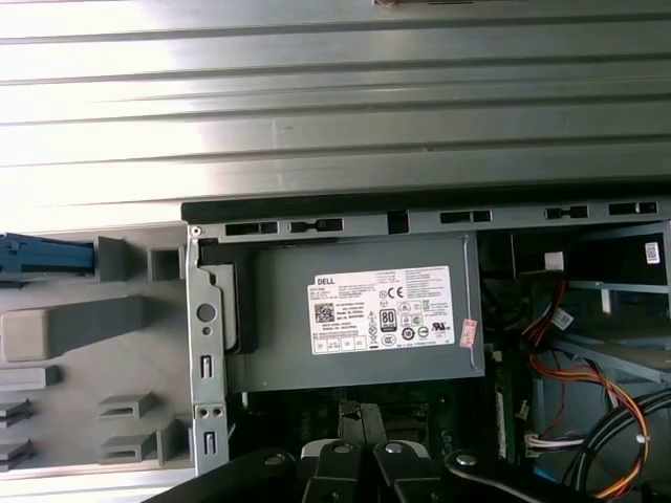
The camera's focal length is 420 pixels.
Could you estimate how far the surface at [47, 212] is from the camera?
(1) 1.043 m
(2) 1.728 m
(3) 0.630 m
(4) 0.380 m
4
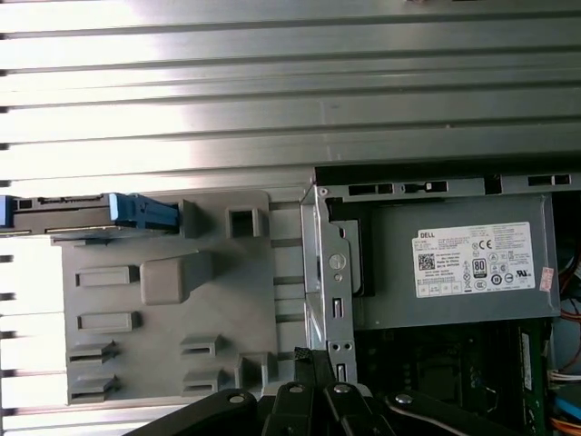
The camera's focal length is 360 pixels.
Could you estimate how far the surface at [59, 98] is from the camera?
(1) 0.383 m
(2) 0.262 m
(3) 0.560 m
1
